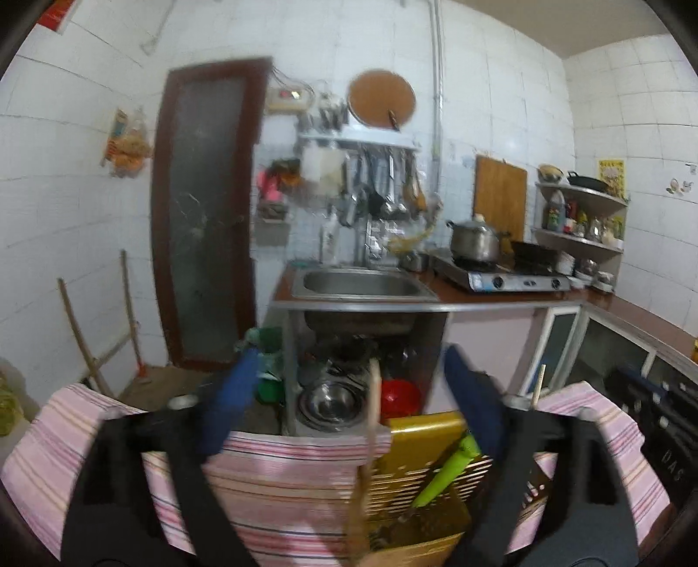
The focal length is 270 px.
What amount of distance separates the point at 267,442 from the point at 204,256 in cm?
128.3

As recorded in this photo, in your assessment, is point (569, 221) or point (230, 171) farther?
point (569, 221)

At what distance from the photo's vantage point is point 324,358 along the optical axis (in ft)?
4.21

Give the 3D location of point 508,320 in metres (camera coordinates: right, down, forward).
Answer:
(0.703, 0.188, 1.038)

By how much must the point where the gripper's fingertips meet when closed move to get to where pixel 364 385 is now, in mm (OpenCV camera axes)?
(73, 471, 1073)

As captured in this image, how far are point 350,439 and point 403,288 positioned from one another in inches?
30.73

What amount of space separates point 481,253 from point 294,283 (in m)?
0.79

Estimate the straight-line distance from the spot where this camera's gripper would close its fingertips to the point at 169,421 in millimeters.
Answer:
89

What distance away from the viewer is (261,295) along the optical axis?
4.585 ft

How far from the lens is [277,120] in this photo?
116.5 cm

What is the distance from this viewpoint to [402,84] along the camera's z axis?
1.17 meters

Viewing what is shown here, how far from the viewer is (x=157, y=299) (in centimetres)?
133.2

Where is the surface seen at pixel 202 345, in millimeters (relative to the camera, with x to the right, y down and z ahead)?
(-919, 419, 1473)

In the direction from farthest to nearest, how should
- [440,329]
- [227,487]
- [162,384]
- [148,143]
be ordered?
[162,384]
[148,143]
[440,329]
[227,487]

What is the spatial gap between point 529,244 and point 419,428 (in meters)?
1.35

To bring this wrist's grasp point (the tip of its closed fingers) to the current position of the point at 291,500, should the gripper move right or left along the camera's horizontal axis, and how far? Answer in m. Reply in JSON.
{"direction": "left", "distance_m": 0.063}

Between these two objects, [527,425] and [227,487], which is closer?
[527,425]

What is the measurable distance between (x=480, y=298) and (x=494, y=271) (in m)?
0.17

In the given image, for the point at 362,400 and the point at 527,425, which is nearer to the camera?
the point at 527,425

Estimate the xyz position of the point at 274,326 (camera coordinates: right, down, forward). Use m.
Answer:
(-0.419, 0.266, 1.448)

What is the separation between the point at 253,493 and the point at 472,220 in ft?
3.96

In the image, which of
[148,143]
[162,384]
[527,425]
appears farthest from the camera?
[162,384]

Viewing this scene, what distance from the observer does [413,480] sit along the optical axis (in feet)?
0.57

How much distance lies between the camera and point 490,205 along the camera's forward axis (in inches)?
55.59

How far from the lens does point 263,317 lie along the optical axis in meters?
1.43

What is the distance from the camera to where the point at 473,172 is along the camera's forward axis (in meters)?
1.37

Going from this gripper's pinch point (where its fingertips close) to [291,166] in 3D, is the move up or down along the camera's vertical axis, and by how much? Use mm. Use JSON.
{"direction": "up", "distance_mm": 547}
